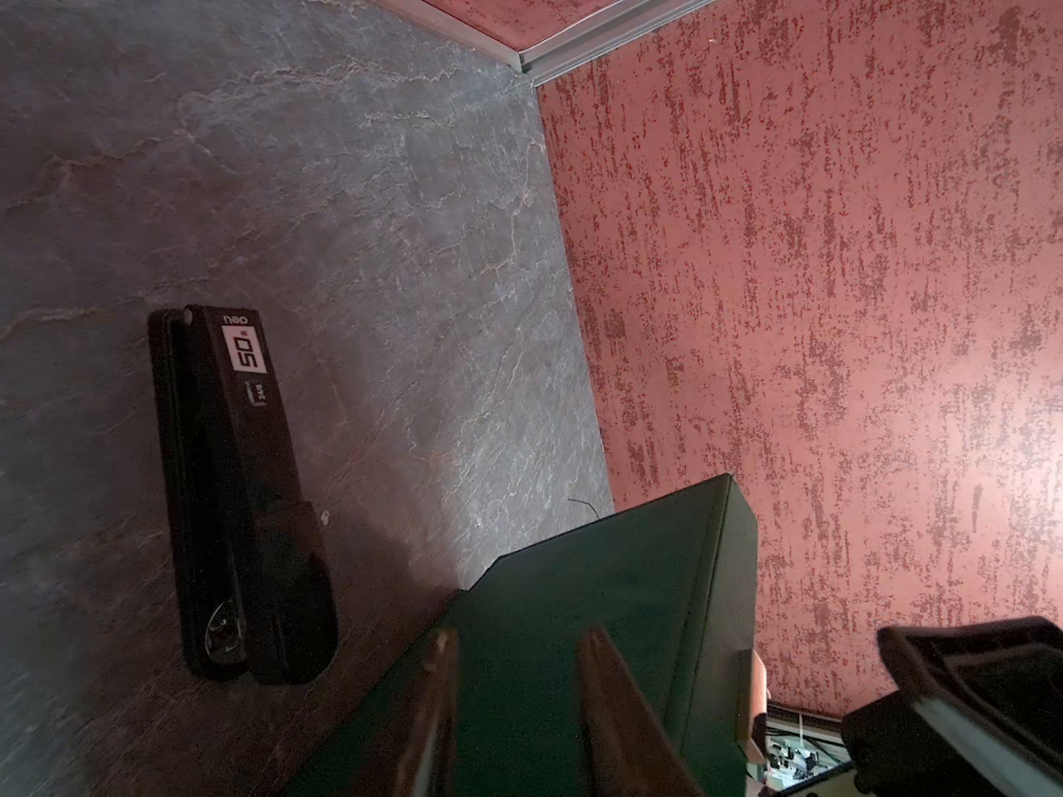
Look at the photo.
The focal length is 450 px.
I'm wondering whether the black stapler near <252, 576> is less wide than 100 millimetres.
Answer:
yes
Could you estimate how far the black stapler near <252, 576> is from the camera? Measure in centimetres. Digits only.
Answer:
17.0
